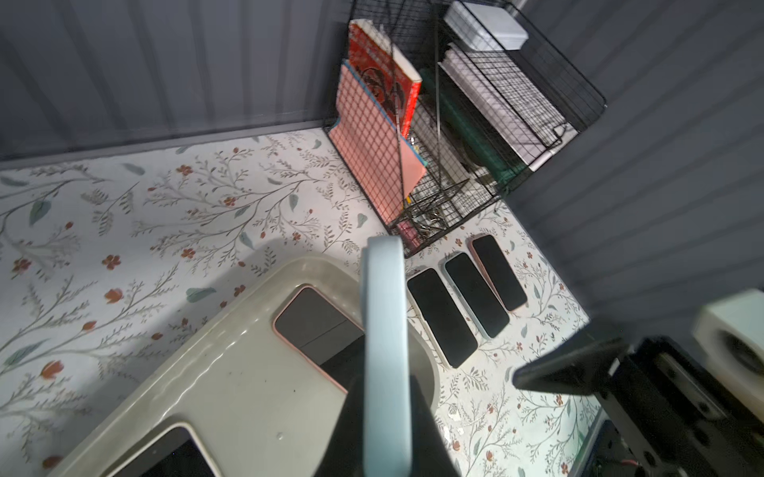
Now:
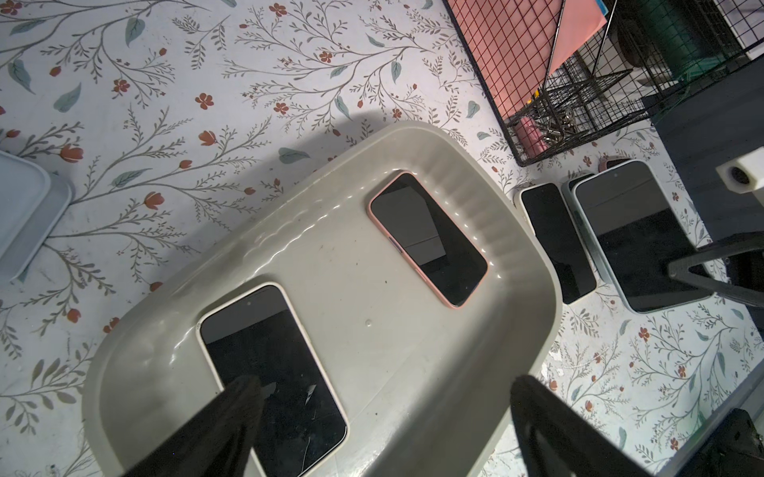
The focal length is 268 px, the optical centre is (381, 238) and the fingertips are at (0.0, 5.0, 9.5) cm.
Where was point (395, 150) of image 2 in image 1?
[293, 273]
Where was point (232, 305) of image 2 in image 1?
[136, 458]
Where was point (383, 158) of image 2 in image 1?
[284, 280]
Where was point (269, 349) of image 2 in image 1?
out of view
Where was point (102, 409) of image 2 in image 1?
out of view
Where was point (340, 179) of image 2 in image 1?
[242, 312]
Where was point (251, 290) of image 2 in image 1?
[157, 437]
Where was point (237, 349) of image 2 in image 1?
out of view
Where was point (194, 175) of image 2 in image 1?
[98, 334]
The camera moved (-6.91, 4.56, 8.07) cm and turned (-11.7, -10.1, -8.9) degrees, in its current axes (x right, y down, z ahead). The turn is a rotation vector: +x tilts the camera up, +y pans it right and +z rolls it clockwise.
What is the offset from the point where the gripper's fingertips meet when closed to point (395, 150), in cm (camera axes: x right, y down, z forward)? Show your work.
In image 1: (293, 273)
Lens distortion: small, but non-square pixels can throw off triangulation
Estimated depth ~ 28.9 cm
Right of the camera ~ 1.5 cm
Down from the camera ~ -8.8 cm
Offset = (right, down, depth) - fingertips = (1.5, -8.8, 28.9) - (0.0, 5.0, 9.5) = (1.5, -13.8, 19.4) cm
Between the fingers? no
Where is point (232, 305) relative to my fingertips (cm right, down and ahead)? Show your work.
In image 1: (136, 458)
Lens distortion: small, but non-square pixels can throw off triangulation
Estimated depth ~ 23.2 cm
Right of the camera ~ -12.9 cm
Down from the camera ~ 5.5 cm
Offset = (right, down, depth) - fingertips = (-12.9, 5.5, 23.2) - (0.0, 5.0, 9.5) = (-12.9, 0.5, 13.7) cm
Between the fingers? no
